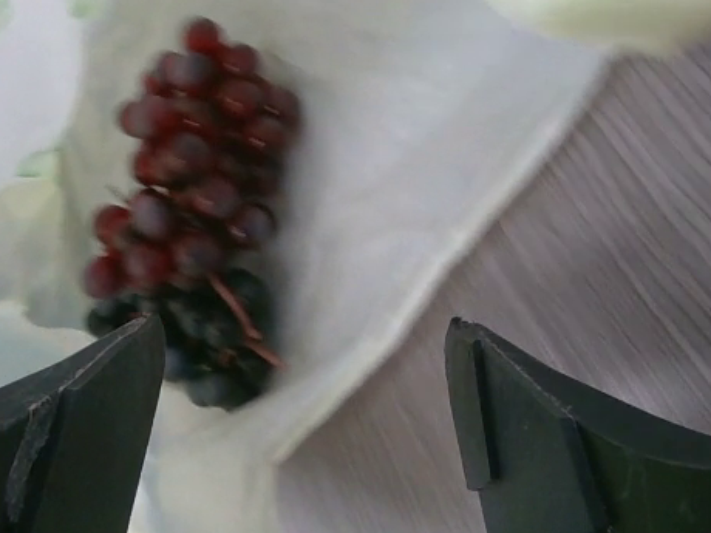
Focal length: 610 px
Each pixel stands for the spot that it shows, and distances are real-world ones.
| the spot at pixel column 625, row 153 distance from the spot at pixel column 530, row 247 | 43 mm |
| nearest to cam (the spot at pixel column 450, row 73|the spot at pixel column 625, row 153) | The spot at pixel column 625, row 153 |
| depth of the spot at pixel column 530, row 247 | 217 mm |
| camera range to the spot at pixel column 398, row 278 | 251 mm |
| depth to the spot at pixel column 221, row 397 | 276 mm |
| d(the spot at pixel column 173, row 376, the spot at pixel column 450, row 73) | 180 mm |
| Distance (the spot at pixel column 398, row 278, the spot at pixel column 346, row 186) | 50 mm |
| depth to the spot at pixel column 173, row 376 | 277 mm |
